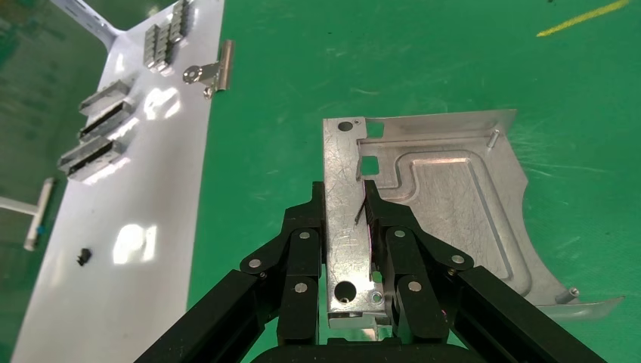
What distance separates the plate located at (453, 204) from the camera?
Roughly 188 mm.
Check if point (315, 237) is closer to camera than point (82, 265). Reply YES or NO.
YES.
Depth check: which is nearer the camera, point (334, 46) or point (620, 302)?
Point (620, 302).
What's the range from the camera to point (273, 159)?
Roughly 292 mm.
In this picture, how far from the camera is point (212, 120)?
Roughly 350 mm.
